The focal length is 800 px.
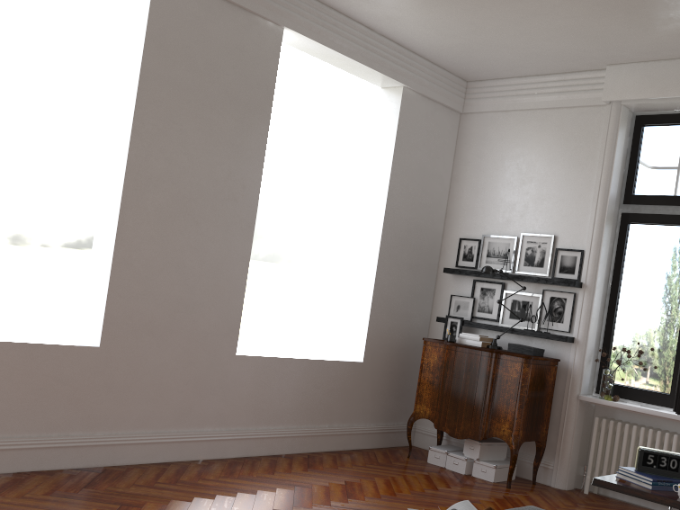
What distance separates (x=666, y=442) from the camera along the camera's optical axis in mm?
6868

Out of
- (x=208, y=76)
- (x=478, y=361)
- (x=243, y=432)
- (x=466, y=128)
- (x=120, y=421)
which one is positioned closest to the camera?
(x=120, y=421)

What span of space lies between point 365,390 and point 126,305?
292 cm

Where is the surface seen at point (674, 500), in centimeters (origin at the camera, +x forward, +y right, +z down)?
(375, 161, 118)

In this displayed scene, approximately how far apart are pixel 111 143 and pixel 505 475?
14.9 feet

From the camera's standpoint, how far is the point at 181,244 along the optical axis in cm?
622

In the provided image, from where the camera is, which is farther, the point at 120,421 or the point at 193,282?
the point at 193,282

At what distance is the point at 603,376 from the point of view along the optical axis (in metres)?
7.28

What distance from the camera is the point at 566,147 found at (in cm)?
783

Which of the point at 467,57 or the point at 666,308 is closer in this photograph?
the point at 666,308

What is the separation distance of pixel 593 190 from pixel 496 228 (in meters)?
1.08

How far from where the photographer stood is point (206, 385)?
648cm

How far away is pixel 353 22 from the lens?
737 cm

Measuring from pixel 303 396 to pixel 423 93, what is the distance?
3.30m

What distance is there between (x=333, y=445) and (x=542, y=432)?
1.99 metres

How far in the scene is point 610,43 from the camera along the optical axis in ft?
22.8

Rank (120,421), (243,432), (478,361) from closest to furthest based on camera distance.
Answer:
(120,421), (243,432), (478,361)

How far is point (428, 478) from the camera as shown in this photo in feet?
23.0

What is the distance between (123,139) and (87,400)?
1.90m

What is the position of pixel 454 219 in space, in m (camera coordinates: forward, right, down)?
(8.61, 1.24, -0.39)

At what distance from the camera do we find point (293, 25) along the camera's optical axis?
685 centimetres

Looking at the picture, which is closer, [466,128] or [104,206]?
[104,206]

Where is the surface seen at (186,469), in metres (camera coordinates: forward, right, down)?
(6.07, -1.18, 1.65)
